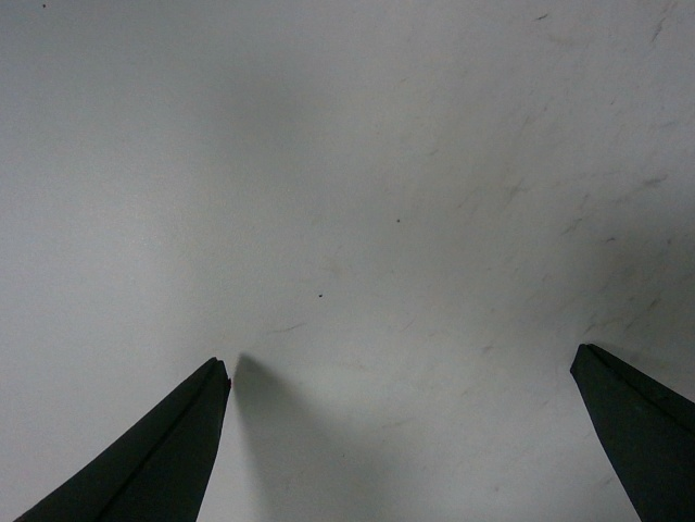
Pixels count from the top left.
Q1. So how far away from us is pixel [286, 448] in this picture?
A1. 10.5 centimeters.

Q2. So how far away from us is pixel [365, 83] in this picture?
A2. 9.7 centimeters.

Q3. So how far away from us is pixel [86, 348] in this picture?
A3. 10.6 centimeters.

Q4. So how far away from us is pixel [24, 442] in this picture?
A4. 11.1 centimeters.

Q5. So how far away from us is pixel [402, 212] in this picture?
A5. 9.9 centimeters.

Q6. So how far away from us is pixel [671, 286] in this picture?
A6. 9.8 centimeters.

